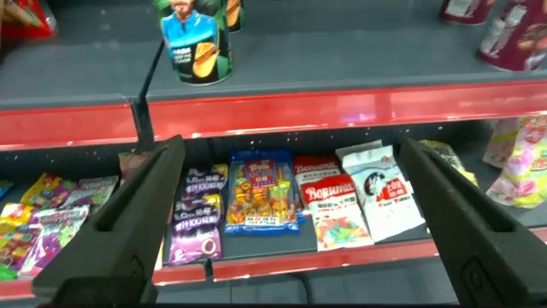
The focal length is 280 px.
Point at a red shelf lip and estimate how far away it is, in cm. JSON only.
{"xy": [198, 118], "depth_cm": 29.0}
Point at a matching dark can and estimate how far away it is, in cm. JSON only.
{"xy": [514, 45], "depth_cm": 31.0}
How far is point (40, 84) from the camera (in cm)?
30.9
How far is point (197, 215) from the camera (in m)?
0.653
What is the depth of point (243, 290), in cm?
92.9
